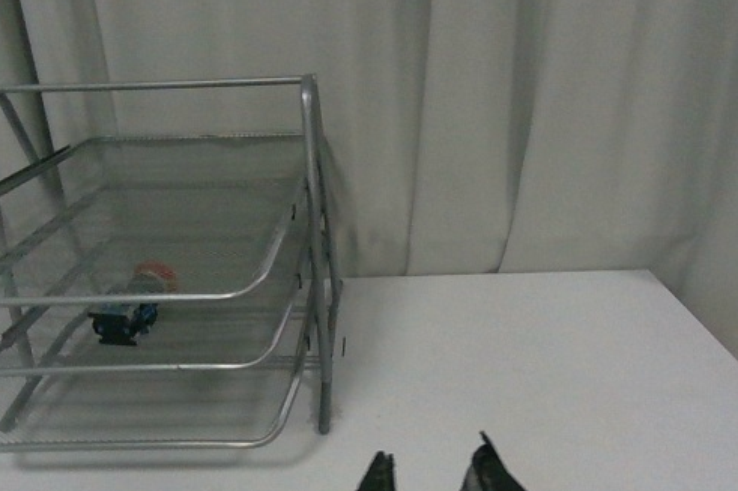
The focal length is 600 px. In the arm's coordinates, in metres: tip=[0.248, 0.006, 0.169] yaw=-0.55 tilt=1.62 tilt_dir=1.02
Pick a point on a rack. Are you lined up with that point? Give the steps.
Rack: pixel (259, 278)
Spot straight below the gripper: below the picture
Gap right in the picture ≈ -0.074 m
Gap up in the picture ≈ 0.272 m
Picture right, in the arm's axes = (cos(yaw), sin(yaw)) = (cos(-0.55), sin(-0.55)) = (0.853, -0.523)
Picture up, in the arm's axes = (-sin(yaw), cos(yaw)) = (0.523, 0.853)
Move = gap right · picture right + gap up · picture up = -0.074 · (0.853, -0.523) + 0.272 · (0.523, 0.853) = (0.079, 0.271) m
Goal = tip + move = (0.248, 0.006) + (0.079, 0.271) = (0.327, 0.277) m
Distance to move = √(0.079² + 0.271²) = 0.282 m
Lined up (within 0.02 m)? 0.282 ≥ 0.02, so no
